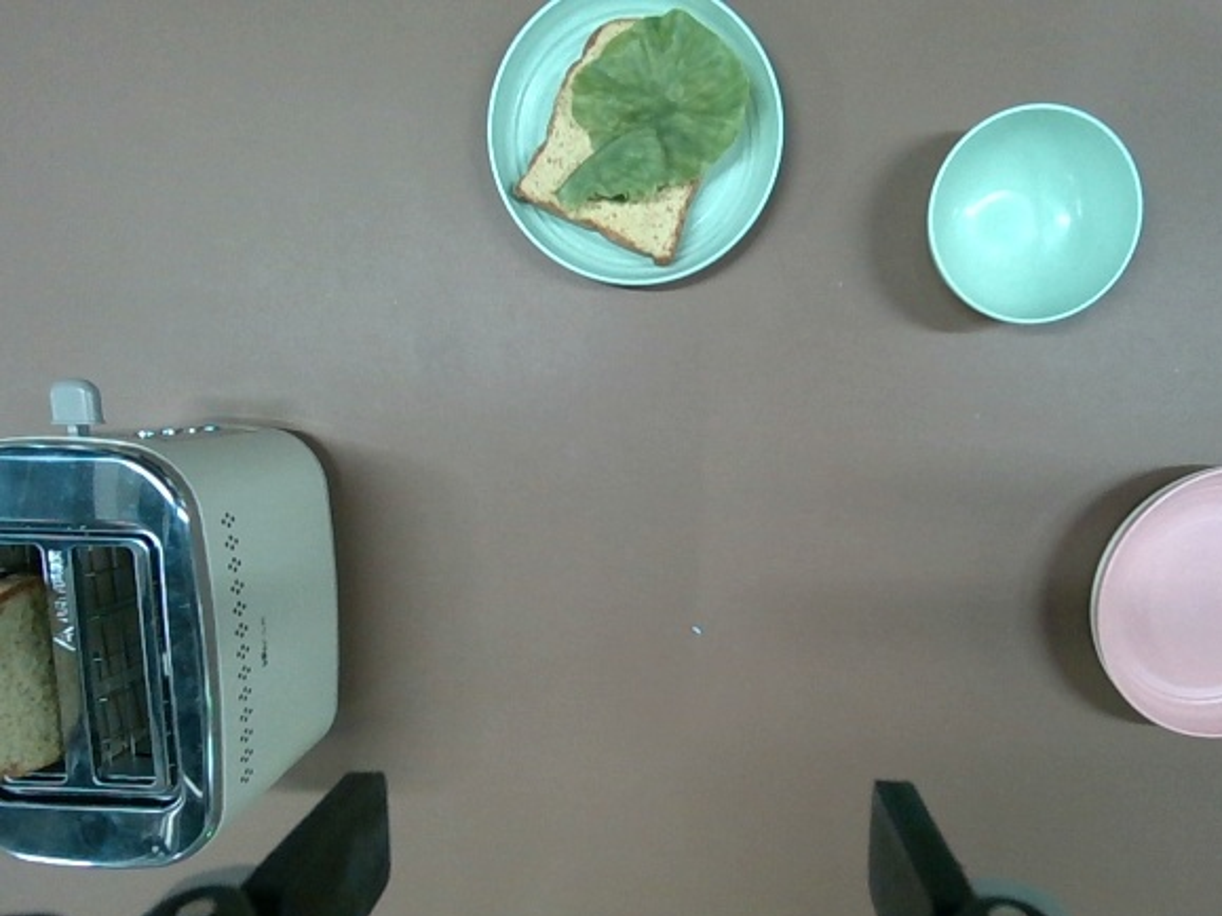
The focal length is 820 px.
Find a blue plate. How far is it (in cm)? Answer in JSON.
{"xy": [733, 195], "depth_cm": 56.1}
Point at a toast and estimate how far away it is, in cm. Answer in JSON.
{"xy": [30, 712], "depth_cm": 45.8}
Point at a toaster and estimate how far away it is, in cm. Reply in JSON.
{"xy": [176, 543], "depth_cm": 43.9}
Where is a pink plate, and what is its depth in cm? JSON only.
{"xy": [1220, 589], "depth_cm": 58.3}
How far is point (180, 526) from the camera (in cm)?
43.8
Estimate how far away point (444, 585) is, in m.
0.618
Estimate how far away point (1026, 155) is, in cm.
53.5
